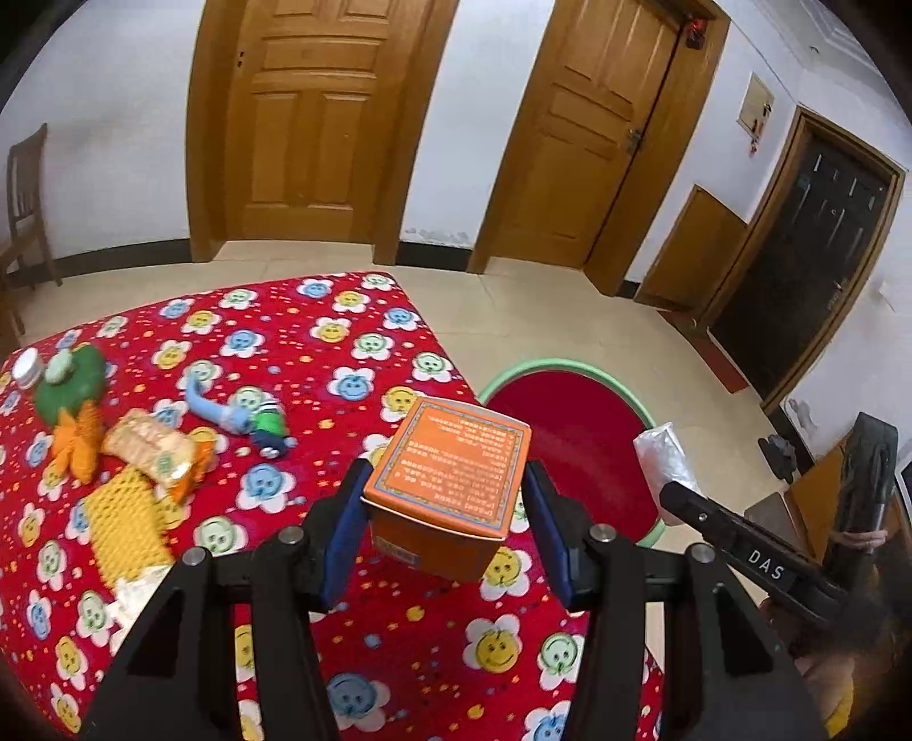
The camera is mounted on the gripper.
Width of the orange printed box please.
4 centimeters

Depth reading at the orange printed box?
10 centimeters

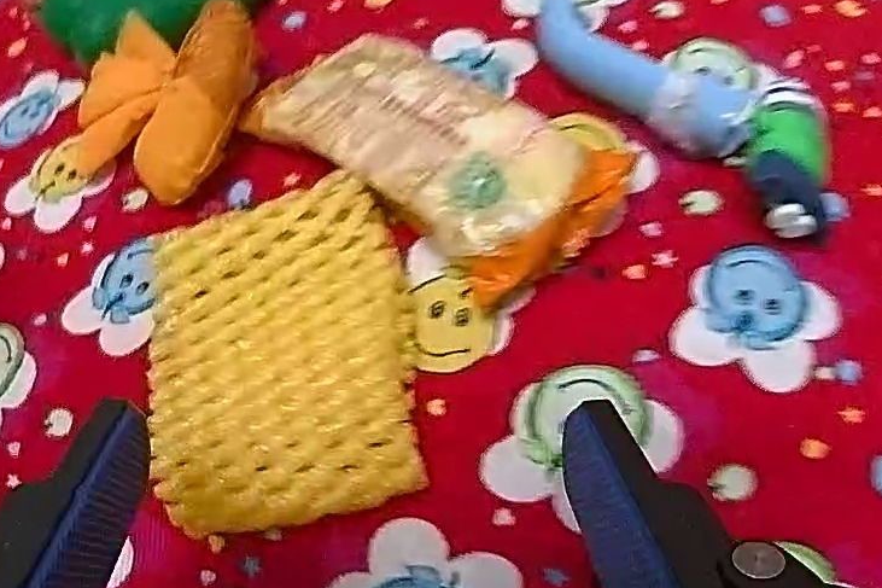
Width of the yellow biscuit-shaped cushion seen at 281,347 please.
6 centimeters

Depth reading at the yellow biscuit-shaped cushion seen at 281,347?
16 centimeters

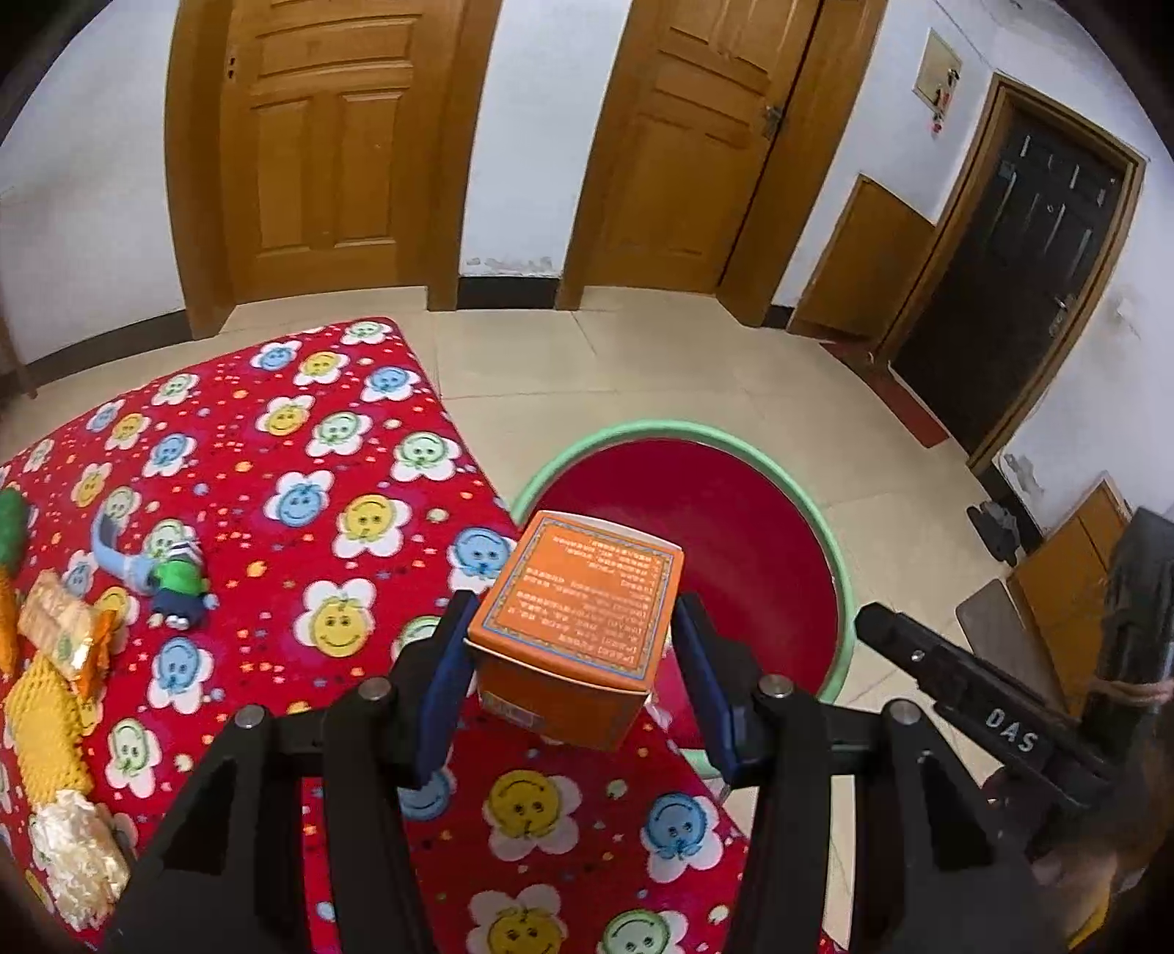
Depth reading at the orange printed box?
10 centimeters

